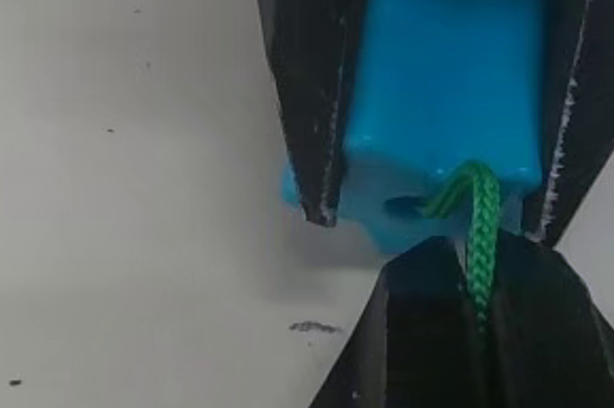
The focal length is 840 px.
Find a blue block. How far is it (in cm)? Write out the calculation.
Pixel: (447, 73)
Opposite edges: (355, 89), (537, 105)
Apparent span = √((537 − 355)² + (105 − 89)²) = 183 px
True span ≈ 2.0 cm
Depth = focal length × true span / apparent span = 840 × 2.0 / 183 = 9.2 cm
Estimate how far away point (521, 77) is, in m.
0.094
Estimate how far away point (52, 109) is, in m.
0.120
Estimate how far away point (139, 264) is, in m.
0.108
